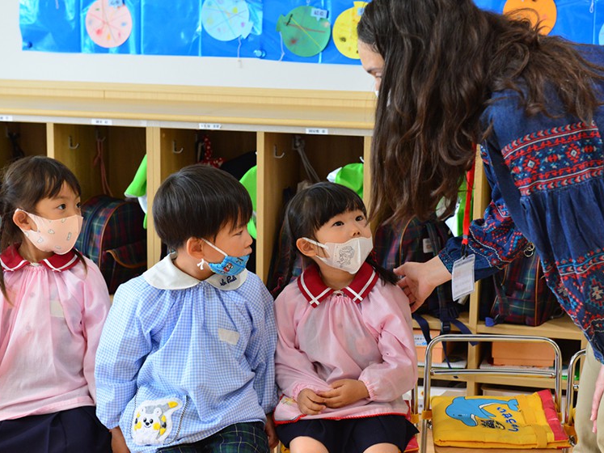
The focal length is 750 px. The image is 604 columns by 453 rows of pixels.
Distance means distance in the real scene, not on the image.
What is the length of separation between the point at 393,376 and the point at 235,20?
2060 mm

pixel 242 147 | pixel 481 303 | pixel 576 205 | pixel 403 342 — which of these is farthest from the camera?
pixel 242 147

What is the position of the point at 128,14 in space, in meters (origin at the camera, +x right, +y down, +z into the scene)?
(-0.81, -0.99, 3.50)

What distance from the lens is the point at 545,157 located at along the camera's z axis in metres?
1.22

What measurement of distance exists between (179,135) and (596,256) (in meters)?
2.19

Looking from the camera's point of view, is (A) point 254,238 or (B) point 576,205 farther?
(A) point 254,238

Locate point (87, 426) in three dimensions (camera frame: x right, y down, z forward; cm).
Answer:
(-55, 52, 194)

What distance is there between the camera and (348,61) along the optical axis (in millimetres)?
3325

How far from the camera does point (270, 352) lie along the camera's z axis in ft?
6.64

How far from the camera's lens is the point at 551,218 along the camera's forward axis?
4.08 feet

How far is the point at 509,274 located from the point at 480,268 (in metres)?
1.10

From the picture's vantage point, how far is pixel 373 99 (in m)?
2.60

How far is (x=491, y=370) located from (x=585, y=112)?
1.16 meters

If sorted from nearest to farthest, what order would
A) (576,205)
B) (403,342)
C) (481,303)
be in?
(576,205) < (403,342) < (481,303)

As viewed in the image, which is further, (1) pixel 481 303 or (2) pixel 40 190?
(1) pixel 481 303

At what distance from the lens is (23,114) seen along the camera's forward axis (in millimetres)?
2970

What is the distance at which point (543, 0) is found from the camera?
3.10 metres

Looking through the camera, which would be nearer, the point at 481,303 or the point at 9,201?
the point at 9,201

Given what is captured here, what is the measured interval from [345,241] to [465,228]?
1.26ft

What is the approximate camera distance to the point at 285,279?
9.28 feet

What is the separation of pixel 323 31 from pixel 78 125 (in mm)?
1150

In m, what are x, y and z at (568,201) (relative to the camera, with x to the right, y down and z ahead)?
(0.44, -0.04, 1.22)

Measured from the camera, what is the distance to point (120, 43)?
3.53 meters
